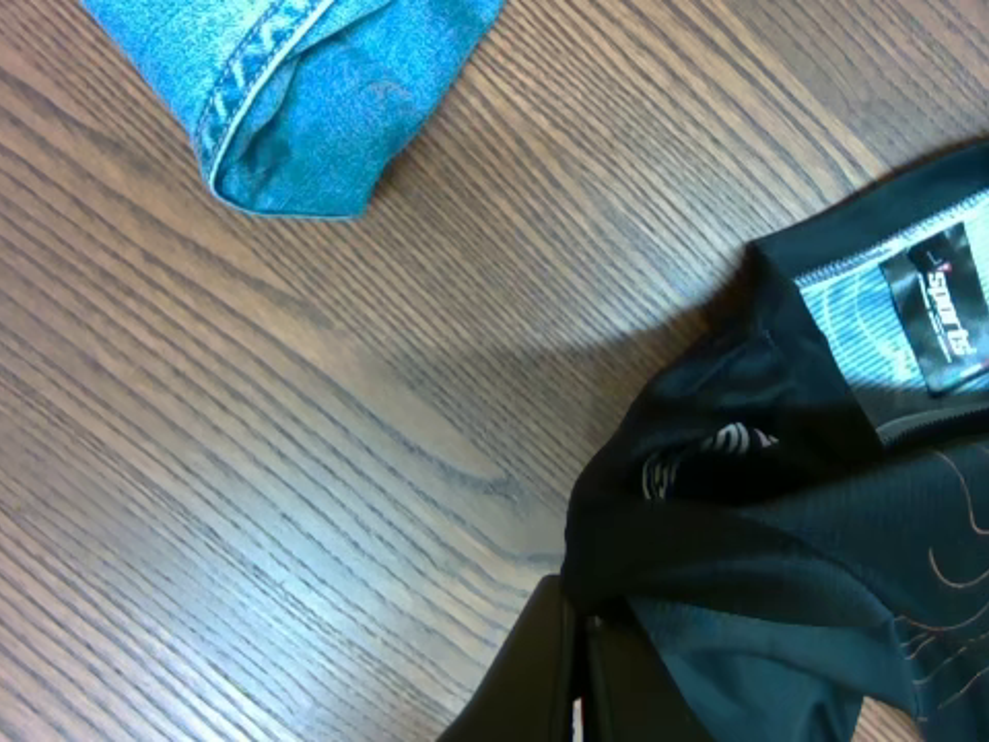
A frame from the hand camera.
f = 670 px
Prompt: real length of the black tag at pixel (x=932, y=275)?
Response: 2.0 inches

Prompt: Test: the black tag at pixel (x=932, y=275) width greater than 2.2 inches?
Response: no

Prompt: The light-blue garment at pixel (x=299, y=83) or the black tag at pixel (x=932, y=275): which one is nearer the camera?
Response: the light-blue garment

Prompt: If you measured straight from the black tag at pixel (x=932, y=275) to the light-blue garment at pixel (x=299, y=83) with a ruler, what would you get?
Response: 8.1 inches

